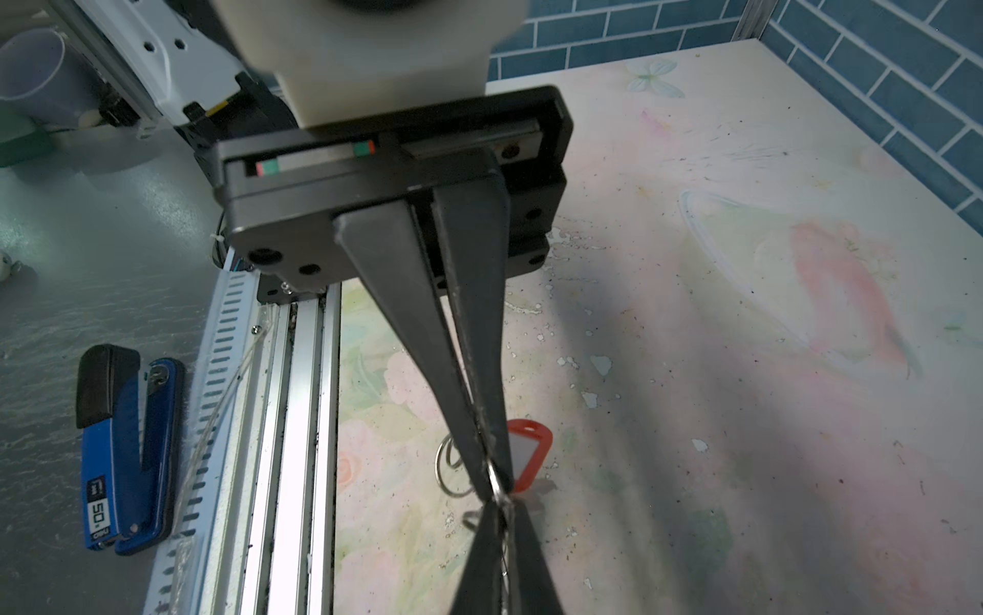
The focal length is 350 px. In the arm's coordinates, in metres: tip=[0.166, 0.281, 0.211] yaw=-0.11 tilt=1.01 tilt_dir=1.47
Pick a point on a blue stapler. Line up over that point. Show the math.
Blue stapler: pixel (128, 468)
Spot straight below the gripper: (502, 536)
Error right in the picture ≈ -0.293 m
Error up in the picture ≈ 0.040 m
Picture right, in the arm's axes = (cos(yaw), sin(yaw)) = (cos(-0.11), sin(-0.11)) = (0.994, -0.110)
Picture up, in the arm's axes = (-sin(yaw), cos(yaw)) = (0.110, 0.994)
Move = error right · picture right + error up · picture up = -0.293 · (0.994, -0.110) + 0.040 · (0.110, 0.994) = (-0.287, 0.072) m
Goal = tip + move = (0.166, 0.281) + (-0.287, 0.072) = (-0.121, 0.353) m
Distance to move = √((-0.287)² + 0.072²) = 0.296 m
Lined up to begin with (within 0.02 m)? 0.296 ≥ 0.02, so no
